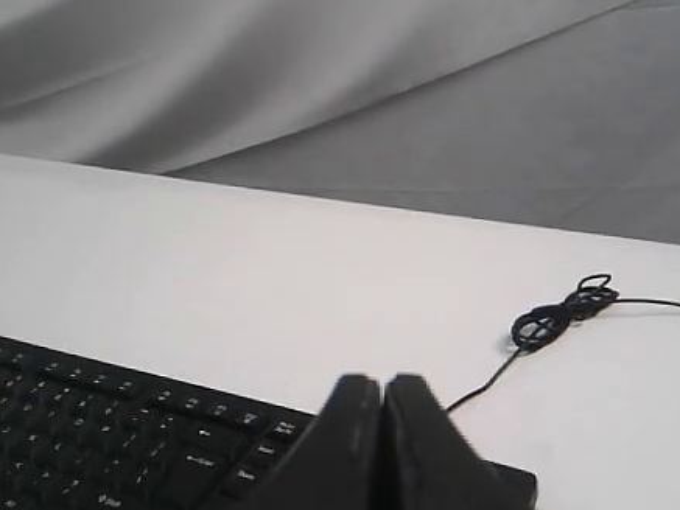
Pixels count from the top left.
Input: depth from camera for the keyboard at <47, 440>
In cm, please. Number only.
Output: 42.4
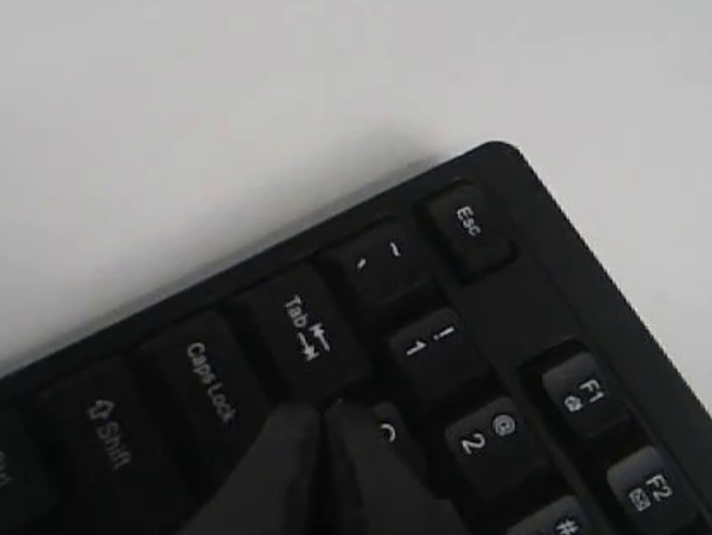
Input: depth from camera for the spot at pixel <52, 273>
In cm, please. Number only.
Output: 16.7
